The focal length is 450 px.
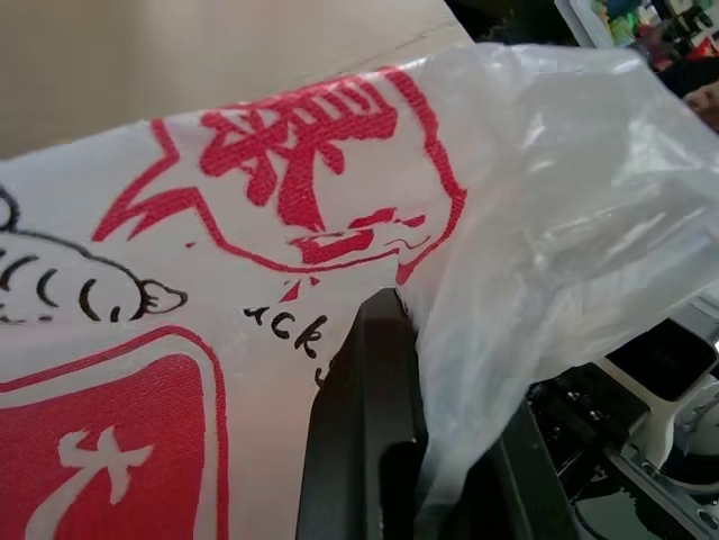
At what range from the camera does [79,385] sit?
122 mm

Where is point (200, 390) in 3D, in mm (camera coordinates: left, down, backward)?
(47, 35, -130)

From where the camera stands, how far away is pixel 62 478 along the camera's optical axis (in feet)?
0.402

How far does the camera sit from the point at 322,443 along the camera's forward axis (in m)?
0.061

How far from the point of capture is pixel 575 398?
150mm

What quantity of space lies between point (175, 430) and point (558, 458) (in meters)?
0.124

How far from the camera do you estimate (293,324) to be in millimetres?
123

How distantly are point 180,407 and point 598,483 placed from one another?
0.136 meters

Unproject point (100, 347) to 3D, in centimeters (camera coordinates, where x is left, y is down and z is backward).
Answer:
(7.2, 2.1, -12.2)

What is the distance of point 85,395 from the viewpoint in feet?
0.404

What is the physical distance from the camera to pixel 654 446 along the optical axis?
143 mm

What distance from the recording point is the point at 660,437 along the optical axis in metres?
0.142

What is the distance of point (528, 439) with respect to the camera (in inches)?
2.42

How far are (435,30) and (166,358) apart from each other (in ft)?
1.605

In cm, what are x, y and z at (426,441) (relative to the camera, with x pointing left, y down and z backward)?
(-0.9, 2.4, -6.1)

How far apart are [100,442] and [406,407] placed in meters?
0.106

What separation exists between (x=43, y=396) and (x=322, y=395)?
9.9 cm
